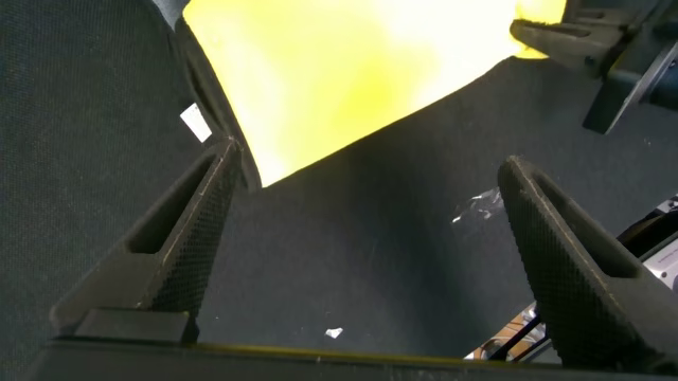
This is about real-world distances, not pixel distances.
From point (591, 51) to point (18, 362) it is 46.5 centimetres.
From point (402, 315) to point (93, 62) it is 32.1 centimetres.
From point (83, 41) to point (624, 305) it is 28.9 centimetres.
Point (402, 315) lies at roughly 33.0 centimetres from the camera.
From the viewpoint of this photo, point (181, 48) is 22.6 centimetres away.
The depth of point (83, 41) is 21.6 centimetres.
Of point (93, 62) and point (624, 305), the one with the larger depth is point (93, 62).
